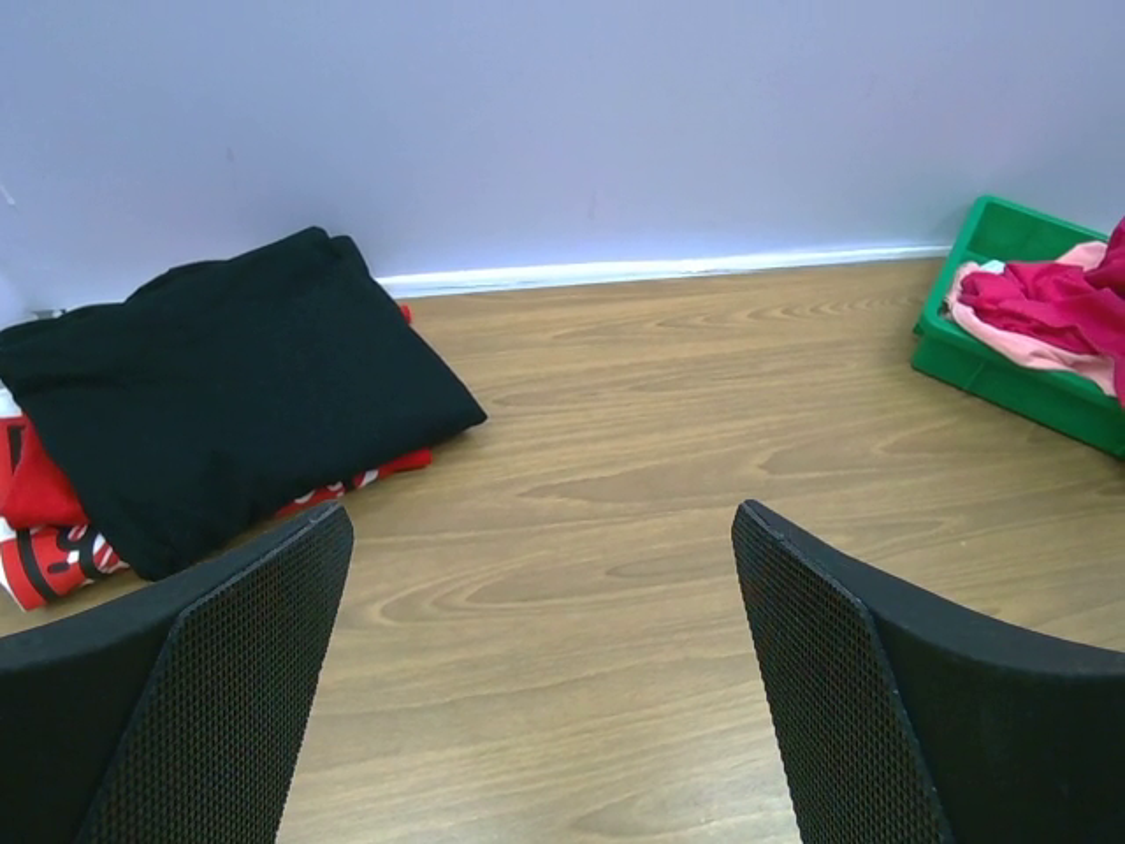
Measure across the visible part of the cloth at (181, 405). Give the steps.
Physical size ≈ 25.5 cm
Edges: (58, 466), (393, 303)
Size in pixels = √((393 - 58)² + (466 - 303)²) = 373 px
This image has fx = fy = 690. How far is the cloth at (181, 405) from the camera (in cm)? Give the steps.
Depth = focal length × physical size / size in pixels = 690 × 25.5 / 373 = 47.2 cm
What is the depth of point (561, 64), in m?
0.540
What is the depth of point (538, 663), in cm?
43.1
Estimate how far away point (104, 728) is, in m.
0.072
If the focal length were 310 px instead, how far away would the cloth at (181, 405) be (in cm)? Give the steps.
Depth = focal length × physical size / size in pixels = 310 × 25.5 / 373 = 21.2 cm
